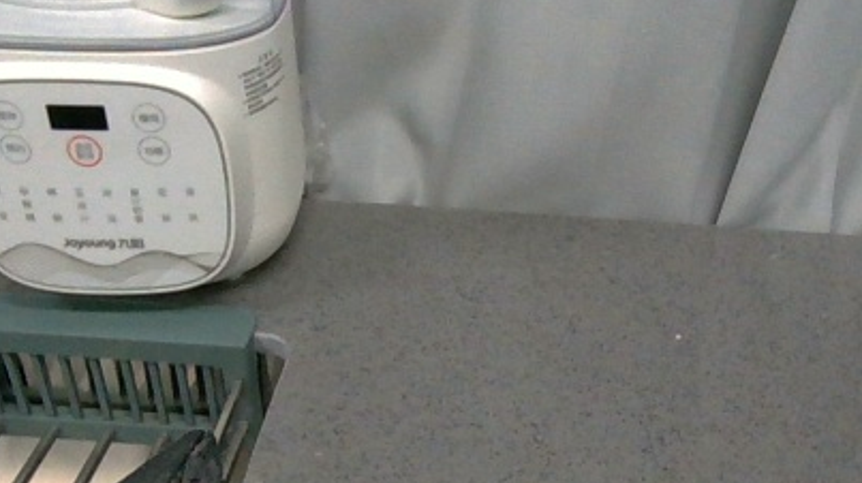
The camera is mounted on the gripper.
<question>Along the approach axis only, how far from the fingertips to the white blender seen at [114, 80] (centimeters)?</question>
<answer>approx. 36.2 centimeters</answer>
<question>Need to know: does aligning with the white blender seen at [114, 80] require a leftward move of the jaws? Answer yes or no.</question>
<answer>yes</answer>
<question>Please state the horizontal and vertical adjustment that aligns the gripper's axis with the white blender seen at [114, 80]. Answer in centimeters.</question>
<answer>left by 20.4 centimeters and down by 5.3 centimeters</answer>
